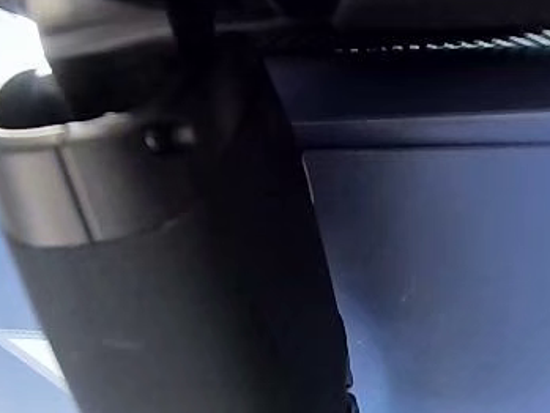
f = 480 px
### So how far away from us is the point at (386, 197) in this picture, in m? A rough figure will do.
0.08 metres

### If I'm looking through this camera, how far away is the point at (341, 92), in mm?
75 millimetres

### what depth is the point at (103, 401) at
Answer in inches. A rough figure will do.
3 inches

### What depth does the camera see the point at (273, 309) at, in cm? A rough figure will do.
6 centimetres

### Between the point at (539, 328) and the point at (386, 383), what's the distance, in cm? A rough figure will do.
3 centimetres

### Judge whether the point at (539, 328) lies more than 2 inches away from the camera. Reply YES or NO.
YES

